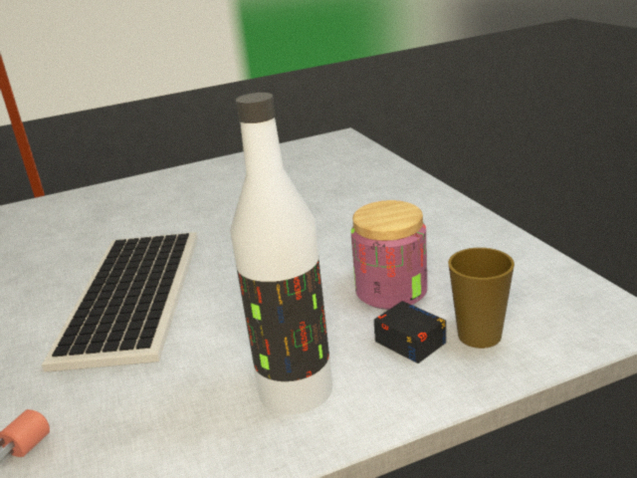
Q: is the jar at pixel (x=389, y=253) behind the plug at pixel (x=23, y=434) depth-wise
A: yes
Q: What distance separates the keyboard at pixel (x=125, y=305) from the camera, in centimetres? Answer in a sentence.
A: Seen from the camera, the keyboard at pixel (x=125, y=305) lies at a depth of 81.6 centimeters.
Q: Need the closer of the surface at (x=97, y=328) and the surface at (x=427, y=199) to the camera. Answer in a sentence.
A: Between the surface at (x=97, y=328) and the surface at (x=427, y=199), the lens is nearest to the surface at (x=97, y=328).
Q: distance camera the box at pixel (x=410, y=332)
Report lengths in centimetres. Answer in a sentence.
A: From the viewpoint of this photo, the box at pixel (x=410, y=332) is 68.5 centimeters away.
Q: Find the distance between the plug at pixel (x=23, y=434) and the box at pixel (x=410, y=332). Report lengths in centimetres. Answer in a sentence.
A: A straight line from the plug at pixel (x=23, y=434) to the box at pixel (x=410, y=332) would be 38.6 centimeters long.
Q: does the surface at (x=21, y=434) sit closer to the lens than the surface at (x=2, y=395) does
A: yes
